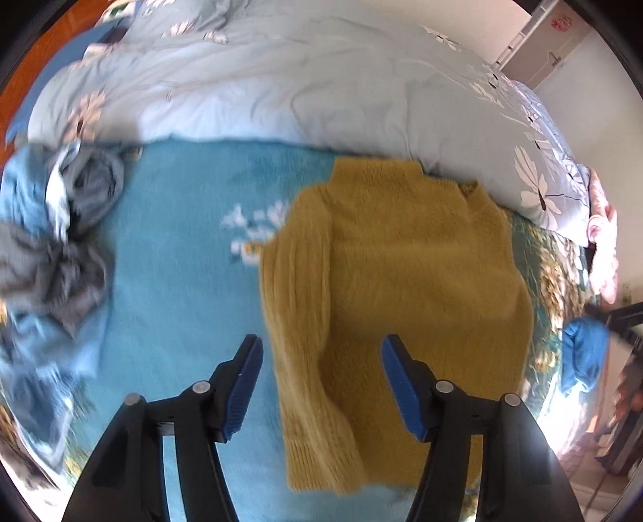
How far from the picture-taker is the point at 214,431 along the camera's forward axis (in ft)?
0.190

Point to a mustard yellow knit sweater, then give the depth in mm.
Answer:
[406,281], 227 mm

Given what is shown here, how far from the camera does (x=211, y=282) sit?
0.230m

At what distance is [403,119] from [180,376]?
405 mm

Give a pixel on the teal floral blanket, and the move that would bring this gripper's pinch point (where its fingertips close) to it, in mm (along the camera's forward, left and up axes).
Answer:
(177, 289), offset (90, 144, 19)

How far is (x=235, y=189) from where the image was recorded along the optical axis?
0.873ft

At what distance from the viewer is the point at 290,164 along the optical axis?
0.286m

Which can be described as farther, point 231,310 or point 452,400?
point 231,310

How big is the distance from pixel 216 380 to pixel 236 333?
0.487 feet

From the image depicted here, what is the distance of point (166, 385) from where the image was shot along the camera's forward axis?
189 millimetres

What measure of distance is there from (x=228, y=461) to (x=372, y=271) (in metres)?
0.238

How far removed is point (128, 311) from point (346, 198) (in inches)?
10.46

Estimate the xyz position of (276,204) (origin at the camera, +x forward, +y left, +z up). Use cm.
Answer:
(26.9, 4.9, 7.8)

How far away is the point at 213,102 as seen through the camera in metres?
0.236

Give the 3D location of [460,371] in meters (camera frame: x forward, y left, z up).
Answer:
(0.218, -0.151, -0.105)

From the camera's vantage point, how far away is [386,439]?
199 mm

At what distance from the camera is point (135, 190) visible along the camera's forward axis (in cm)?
24.5

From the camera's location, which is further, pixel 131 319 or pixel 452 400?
pixel 131 319

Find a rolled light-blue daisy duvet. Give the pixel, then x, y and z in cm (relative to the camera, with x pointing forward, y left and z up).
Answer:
(281, 88), at (24.0, 4.7, 22.8)
